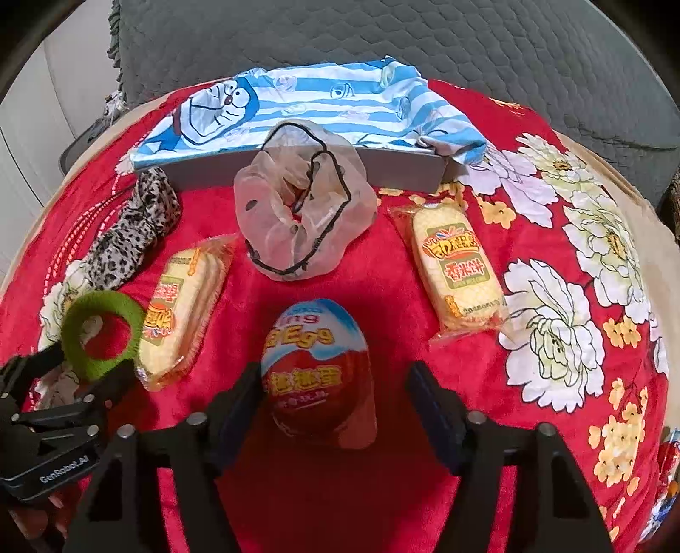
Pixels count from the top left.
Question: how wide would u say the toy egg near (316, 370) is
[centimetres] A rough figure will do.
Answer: 4

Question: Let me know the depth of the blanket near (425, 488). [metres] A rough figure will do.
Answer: 0.10

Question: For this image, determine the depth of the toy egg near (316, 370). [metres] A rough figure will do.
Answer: 0.09

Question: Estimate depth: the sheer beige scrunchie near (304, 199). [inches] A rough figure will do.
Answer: 6

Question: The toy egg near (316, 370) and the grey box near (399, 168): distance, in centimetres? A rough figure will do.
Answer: 17

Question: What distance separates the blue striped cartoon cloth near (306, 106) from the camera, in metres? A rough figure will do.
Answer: 0.28

